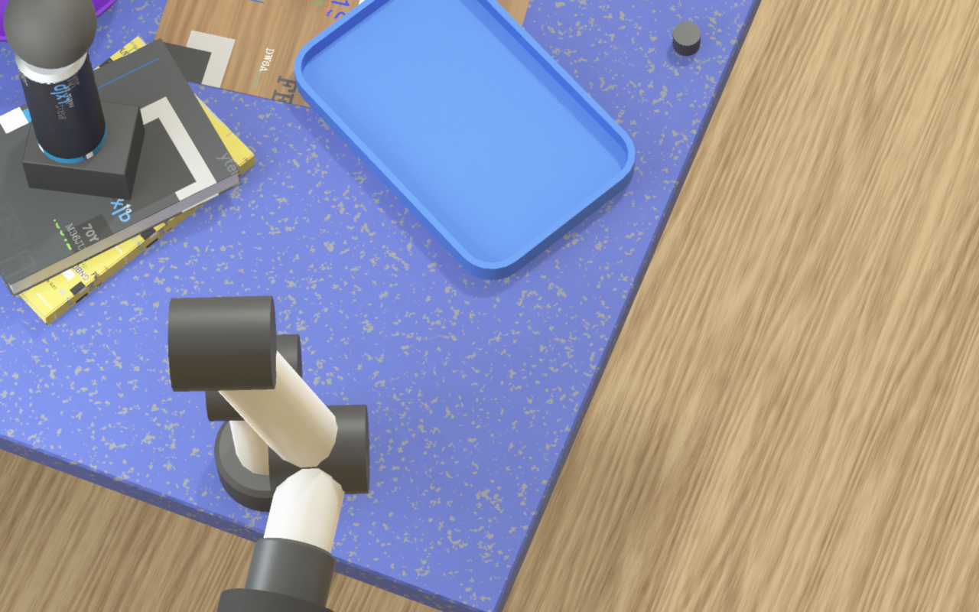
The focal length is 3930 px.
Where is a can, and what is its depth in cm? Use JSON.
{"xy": [64, 109], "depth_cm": 287.6}
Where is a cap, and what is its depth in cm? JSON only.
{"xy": [686, 38], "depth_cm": 306.3}
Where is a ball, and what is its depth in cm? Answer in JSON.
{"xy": [50, 30], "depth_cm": 278.4}
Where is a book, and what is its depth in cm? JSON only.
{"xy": [161, 184], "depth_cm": 299.6}
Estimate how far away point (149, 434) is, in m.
2.947
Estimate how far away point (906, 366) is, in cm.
383.5
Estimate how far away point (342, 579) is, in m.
3.753
